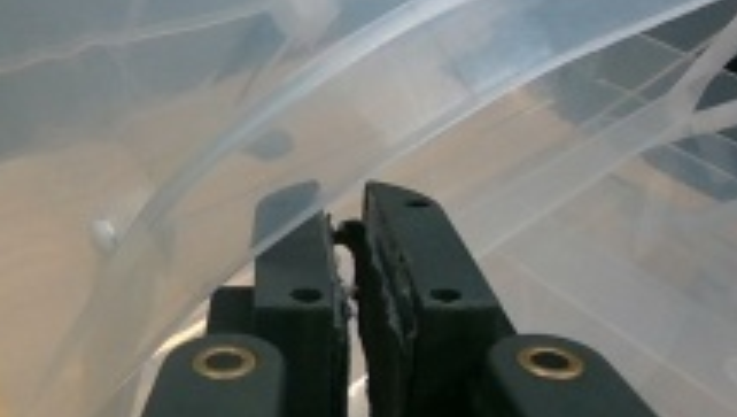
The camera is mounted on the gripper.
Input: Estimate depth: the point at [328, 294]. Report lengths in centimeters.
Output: I'd estimate 8.6 centimeters.
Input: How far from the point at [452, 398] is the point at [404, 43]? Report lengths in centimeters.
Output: I'd say 4.2 centimeters.
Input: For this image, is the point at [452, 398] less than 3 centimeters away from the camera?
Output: No
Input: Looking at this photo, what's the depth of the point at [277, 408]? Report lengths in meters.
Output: Somewhere near 0.068 meters.
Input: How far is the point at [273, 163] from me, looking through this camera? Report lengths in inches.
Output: Close to 3.7 inches.
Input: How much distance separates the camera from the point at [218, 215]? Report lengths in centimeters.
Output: It's about 9.8 centimeters away.
